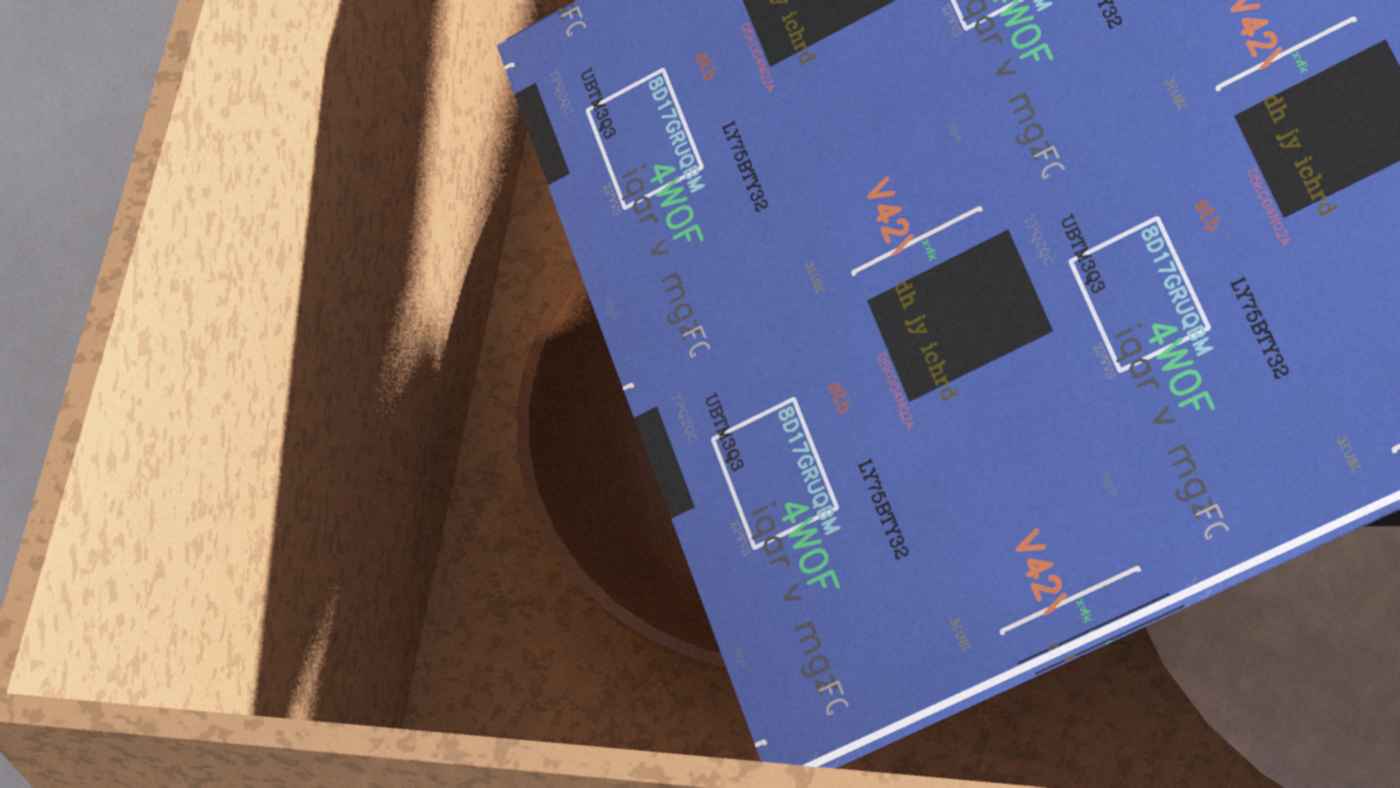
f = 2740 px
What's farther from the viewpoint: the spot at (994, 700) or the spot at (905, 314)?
The spot at (994, 700).

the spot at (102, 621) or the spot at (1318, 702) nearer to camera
The spot at (102, 621).

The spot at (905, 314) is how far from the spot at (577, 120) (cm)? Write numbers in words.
Eight centimetres.

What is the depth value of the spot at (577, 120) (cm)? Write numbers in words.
Fifty-four centimetres.

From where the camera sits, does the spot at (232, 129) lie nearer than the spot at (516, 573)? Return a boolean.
True

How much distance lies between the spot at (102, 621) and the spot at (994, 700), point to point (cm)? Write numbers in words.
Twenty-five centimetres.

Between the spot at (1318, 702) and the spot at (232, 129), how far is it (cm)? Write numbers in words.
Twenty-eight centimetres.

